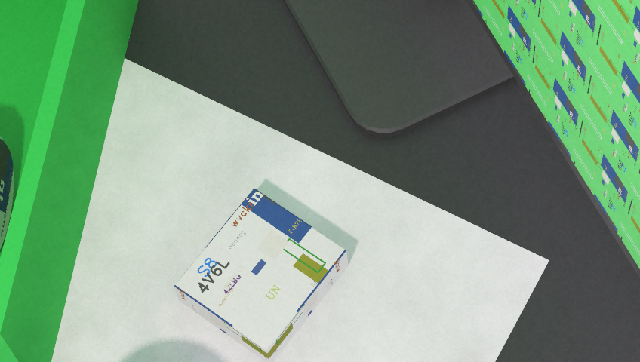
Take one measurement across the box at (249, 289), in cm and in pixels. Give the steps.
Actual span ≈ 8.5 cm
Opposite edges: (219, 328), (303, 221)
Span in the image = √((303 − 219)² + (328 − 221)²) = 136 px
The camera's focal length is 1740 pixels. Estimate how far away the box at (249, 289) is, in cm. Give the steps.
Depth = focal length × actual span ÷ span in the image = 1740 × 8.5 ÷ 136 = 108.8 cm
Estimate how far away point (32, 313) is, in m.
1.03
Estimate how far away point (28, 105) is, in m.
1.16
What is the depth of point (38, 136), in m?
1.02
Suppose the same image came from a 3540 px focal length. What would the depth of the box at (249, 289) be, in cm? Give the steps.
Depth = focal length × actual span ÷ span in the image = 3540 × 8.5 ÷ 136 = 221.2 cm
